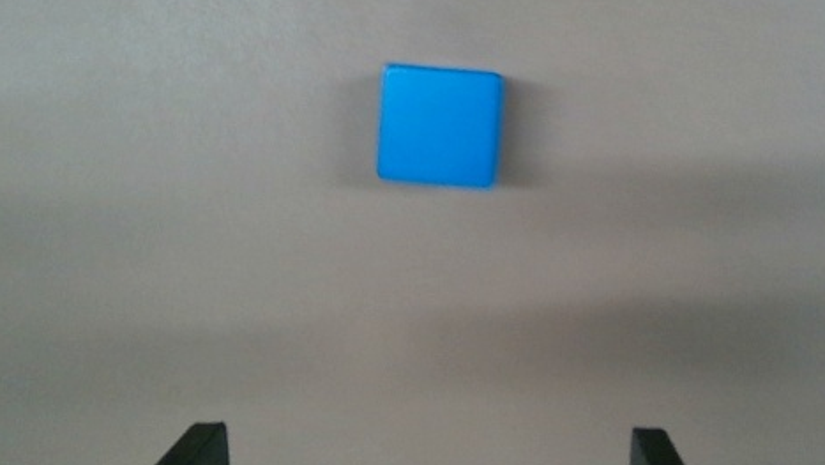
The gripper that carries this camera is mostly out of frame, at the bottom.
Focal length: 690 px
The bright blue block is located 14.9 cm from the end effector's fingertips.
